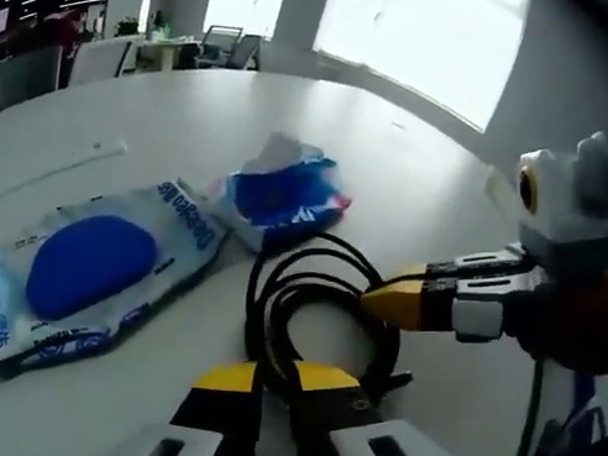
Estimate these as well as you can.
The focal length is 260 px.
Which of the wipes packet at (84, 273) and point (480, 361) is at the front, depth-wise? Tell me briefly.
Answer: Going with the wipes packet at (84, 273).
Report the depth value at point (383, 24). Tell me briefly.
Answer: 175.0 centimeters, roughly.
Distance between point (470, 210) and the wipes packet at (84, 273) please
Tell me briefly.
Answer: Somewhere around 57.9 centimeters.
